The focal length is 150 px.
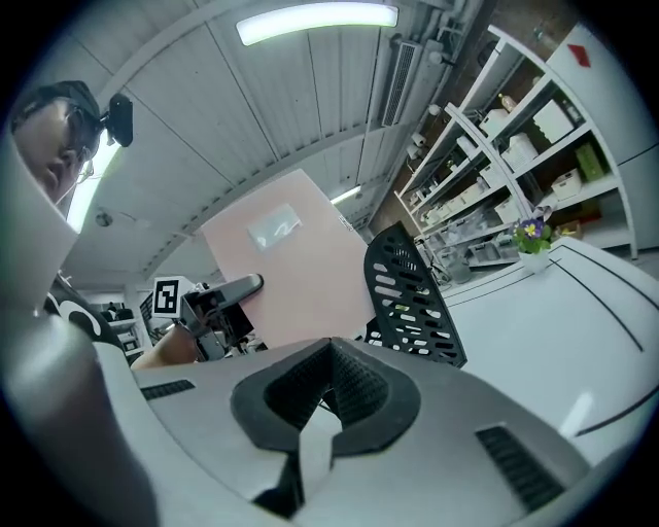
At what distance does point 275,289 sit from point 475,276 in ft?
9.246

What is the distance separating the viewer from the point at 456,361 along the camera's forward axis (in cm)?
21.8

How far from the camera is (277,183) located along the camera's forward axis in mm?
285

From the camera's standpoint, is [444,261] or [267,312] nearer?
[267,312]

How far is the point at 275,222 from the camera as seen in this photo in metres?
0.264

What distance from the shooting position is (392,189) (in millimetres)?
4129

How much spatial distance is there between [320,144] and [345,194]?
1.343 meters

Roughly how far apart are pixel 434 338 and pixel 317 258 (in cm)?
24.4

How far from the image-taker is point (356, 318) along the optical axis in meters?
0.239

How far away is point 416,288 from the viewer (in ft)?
0.780

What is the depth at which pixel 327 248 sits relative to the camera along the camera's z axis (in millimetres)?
263

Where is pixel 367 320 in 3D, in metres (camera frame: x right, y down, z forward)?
(0.058, 0.094, 0.240)

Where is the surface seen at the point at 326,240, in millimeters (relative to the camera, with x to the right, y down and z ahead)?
(-7, -39, 267)

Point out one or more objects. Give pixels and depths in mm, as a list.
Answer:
- file holder (406,289): 236 mm
- folder (289,268): 250 mm

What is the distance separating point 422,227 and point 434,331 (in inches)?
129.32

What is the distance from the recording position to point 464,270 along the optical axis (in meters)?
1.941

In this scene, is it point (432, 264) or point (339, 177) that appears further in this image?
point (339, 177)

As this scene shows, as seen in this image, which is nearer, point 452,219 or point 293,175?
point 293,175
